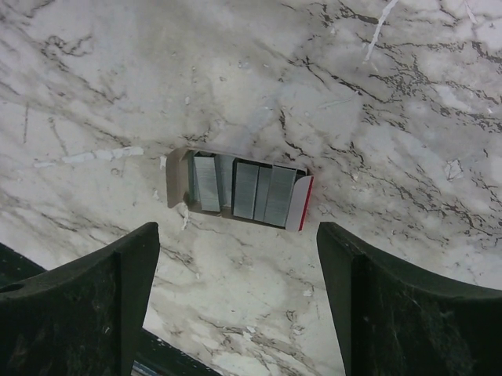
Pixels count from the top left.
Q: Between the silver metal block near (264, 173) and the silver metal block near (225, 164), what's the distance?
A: 2.5 centimetres
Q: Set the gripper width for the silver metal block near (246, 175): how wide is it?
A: 1.2 centimetres
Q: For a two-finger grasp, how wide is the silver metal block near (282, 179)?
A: 1.2 centimetres
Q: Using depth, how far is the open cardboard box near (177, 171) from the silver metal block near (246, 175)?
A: 4.1 centimetres
